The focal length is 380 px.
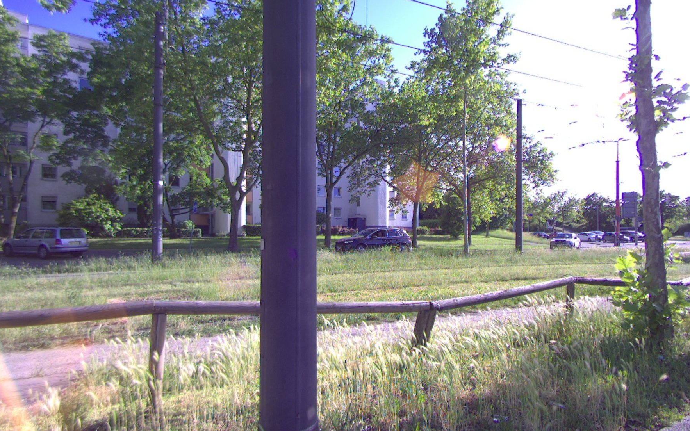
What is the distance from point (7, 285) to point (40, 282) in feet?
2.12

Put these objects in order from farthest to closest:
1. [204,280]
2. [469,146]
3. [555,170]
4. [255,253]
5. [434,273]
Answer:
[469,146], [555,170], [434,273], [204,280], [255,253]

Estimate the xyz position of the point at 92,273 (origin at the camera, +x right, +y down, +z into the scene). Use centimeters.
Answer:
(-614, 136, 933)

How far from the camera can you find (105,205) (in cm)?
3383

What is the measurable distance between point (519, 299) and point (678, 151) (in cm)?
1839

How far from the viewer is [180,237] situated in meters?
30.5

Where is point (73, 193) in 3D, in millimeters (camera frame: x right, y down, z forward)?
(-25505, -1965, 36228)

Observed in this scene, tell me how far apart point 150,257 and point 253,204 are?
1197 centimetres

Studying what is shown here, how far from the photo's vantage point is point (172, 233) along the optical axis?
31.9m

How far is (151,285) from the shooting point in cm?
860

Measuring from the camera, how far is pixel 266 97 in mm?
2064

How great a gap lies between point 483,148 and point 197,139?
74.6 feet

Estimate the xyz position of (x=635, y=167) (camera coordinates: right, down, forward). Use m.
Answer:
(3.45, -0.54, 4.58)

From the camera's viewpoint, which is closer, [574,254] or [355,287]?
[355,287]

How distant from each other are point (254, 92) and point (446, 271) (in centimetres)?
969

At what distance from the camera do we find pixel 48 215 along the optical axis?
35079mm

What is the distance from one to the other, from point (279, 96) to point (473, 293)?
6493 mm

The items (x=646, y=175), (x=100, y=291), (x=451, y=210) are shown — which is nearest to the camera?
(x=646, y=175)

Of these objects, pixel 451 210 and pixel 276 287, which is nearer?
pixel 276 287

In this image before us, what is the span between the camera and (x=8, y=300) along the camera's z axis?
6441 millimetres

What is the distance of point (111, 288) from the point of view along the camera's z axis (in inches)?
319

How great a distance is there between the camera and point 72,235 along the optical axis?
18171mm

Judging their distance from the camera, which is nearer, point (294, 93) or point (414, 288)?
point (294, 93)
